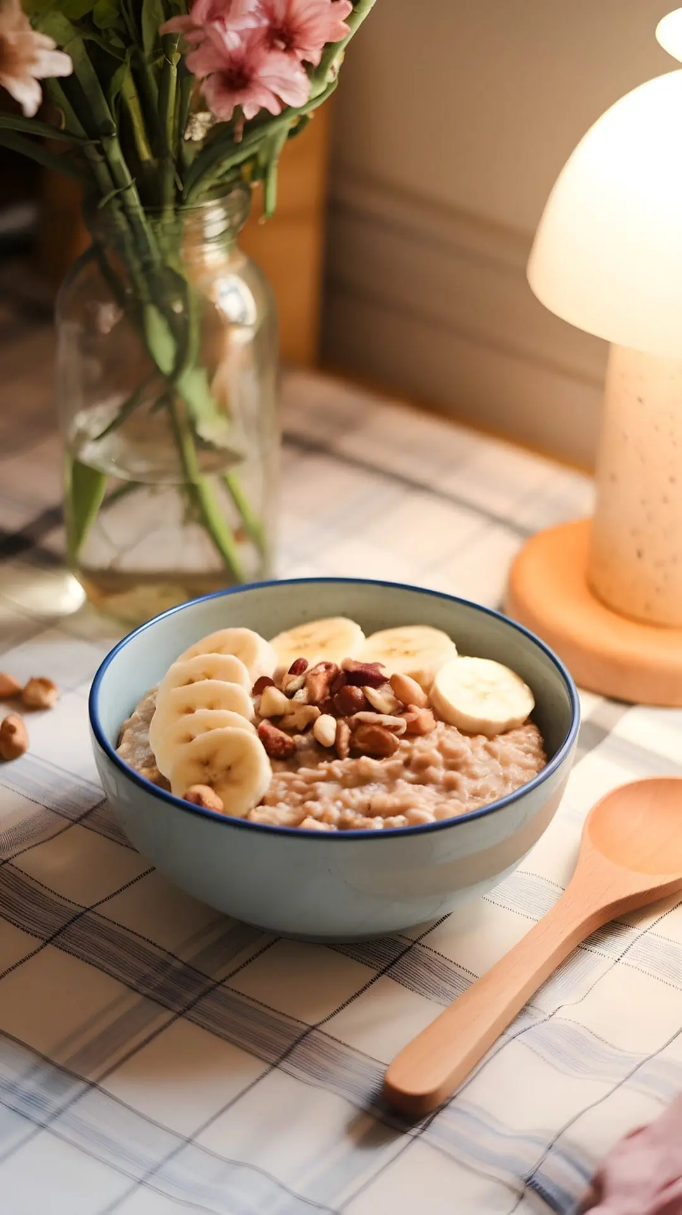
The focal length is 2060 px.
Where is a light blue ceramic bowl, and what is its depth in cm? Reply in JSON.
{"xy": [341, 859], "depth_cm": 60.0}
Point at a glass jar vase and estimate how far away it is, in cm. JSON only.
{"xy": [167, 407], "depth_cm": 76.5}
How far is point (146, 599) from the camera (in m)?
0.805
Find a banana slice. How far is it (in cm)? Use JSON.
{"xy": [480, 696], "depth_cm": 68.4}
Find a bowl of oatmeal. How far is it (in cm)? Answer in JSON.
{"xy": [335, 751], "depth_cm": 65.2}
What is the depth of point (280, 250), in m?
1.019
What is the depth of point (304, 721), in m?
0.658
